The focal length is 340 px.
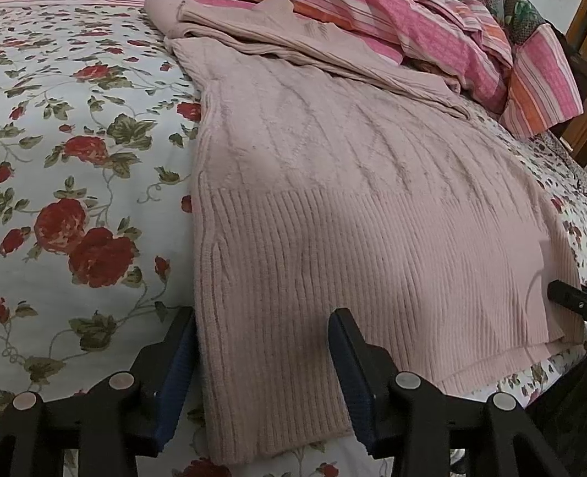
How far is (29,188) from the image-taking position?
9.8cm

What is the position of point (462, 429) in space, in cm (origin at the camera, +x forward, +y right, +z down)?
(6.4, 4.2, 4.6)

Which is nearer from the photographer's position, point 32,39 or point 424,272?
point 424,272

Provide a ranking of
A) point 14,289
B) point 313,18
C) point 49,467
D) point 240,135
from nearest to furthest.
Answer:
point 49,467
point 14,289
point 240,135
point 313,18

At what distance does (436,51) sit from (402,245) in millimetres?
572

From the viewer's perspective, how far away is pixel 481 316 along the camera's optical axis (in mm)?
171

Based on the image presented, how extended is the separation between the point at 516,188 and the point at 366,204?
200 millimetres

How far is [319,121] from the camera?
192 mm

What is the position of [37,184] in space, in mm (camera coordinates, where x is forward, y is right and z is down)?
(101, -97, -20)

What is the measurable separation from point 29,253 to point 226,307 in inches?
2.88

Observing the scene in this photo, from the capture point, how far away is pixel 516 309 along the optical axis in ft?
0.62

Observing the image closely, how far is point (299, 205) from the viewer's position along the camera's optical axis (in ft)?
0.47

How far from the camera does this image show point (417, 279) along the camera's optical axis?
0.15m

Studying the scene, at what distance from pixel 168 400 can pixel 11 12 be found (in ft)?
1.42

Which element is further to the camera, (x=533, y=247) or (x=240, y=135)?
(x=533, y=247)

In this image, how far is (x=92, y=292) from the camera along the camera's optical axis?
0.324 feet

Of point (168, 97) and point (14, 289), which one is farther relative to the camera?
point (168, 97)

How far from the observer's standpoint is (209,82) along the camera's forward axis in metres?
0.17

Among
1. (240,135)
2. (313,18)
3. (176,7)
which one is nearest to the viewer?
(240,135)

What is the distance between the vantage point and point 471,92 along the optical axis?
665 millimetres

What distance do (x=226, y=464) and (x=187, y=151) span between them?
0.417ft

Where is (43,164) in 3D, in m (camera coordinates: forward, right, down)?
(0.105, -0.099, -0.029)

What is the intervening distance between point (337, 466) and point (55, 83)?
0.23 meters
